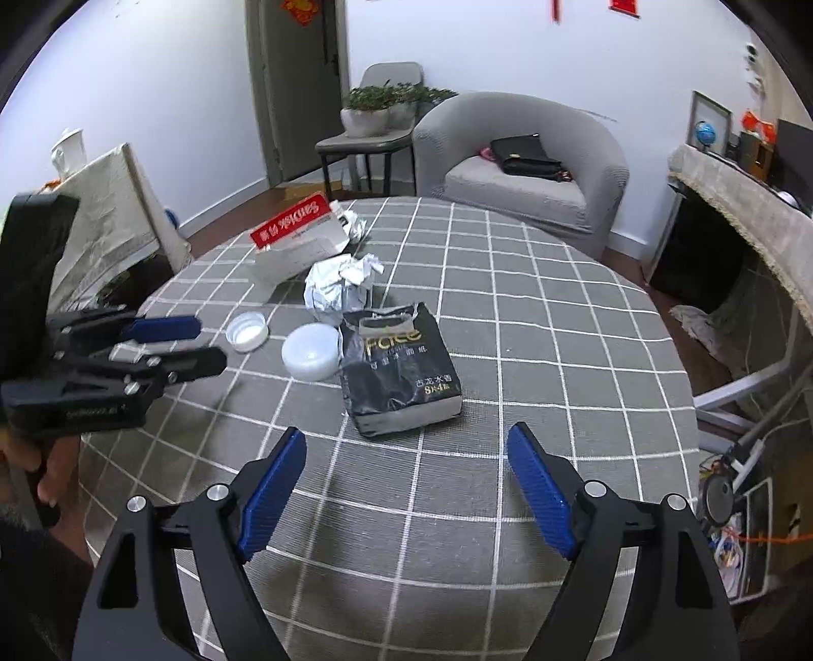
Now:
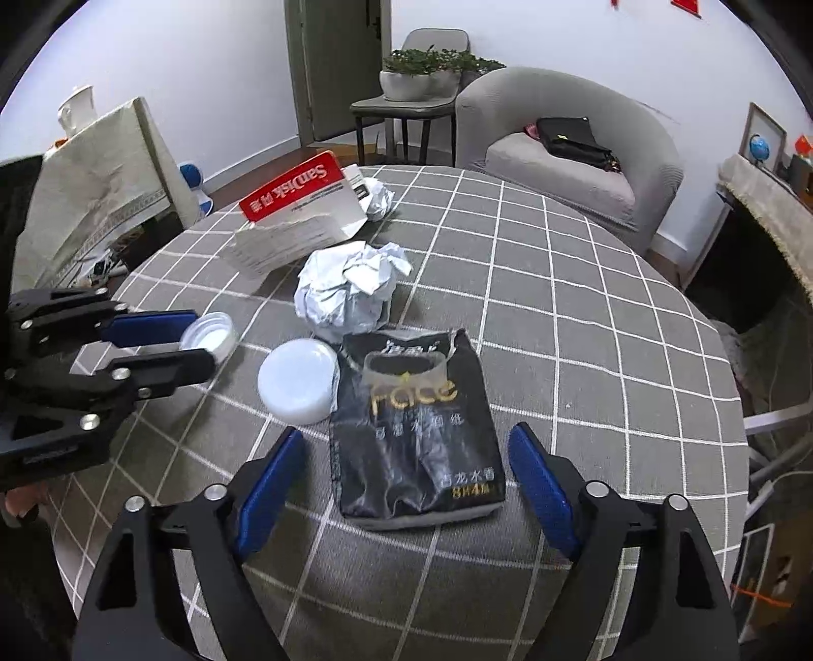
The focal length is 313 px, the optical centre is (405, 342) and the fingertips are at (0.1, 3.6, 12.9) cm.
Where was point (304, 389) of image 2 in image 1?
[317, 353]
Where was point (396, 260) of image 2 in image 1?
[373, 264]
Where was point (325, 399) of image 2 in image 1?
[332, 359]
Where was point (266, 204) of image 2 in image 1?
[272, 233]
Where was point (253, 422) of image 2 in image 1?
[278, 385]
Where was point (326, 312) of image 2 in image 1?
[329, 300]
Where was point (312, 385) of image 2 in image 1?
[323, 349]
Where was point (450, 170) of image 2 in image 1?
[410, 199]
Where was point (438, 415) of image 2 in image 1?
[410, 348]
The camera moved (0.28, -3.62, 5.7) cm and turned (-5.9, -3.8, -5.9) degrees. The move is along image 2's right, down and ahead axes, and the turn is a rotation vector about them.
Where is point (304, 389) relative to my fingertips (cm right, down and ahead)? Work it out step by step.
In image 1: (317, 353)
Lens distortion: small
Without the rotation = (317, 353) rotated by (5.9, 3.8, 5.9) degrees = (340, 313)
Disparity in y = 313 - 389 = -76 px
Pixels from centre = 313 - 342 = -29 px
Depth = (focal length · move down - pixels from centre · move ahead) / disparity = (313 · (-3.62) - (-29) · 5.7) / (-76) = (-1133.06 - (-165.3)) / (-76) = -967.76 / (-76) = 12.7 cm
Right of the camera ≈ -4.3 cm
Down from the camera ≈ 2.0 cm
From the fingertips = (right, down, depth) - fingertips = (-4.3, 2.0, 12.7) - (0.1, 3.6, 12.9) = (-4.4, -1.6, -0.2) cm
Is that point where the fingertips would close? maybe
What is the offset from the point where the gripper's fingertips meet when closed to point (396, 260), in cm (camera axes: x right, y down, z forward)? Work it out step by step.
In image 1: (373, 264)
Lens distortion: small
Without the rotation = (373, 264) rotated by (5.9, 3.8, 5.9) degrees = (403, 227)
Disparity in y = 227 - 260 = -33 px
Pixels from centre = 227 - 342 = -115 px
Depth = (focal length · move down - pixels from centre · move ahead) / disparity = (313 · (-3.62) - (-115) · 5.7) / (-33) = (-1133.06 - (-655.5)) / (-33) = -477.56 / (-33) = 14.5 cm
Right of the camera = (x - centre x) · depth / focal length = (396 - 405) · 14.5 / 313 = -0.4 cm
Down from the camera = (y - centre y) · depth / focal length = (260 - 342) · 14.5 / 313 = -3.8 cm
From the fingertips = (right, down, depth) - fingertips = (-0.4, -3.8, 14.5) - (0.1, 3.6, 12.9) = (-0.5, -7.4, 1.6) cm
Is that point where the fingertips would close? no
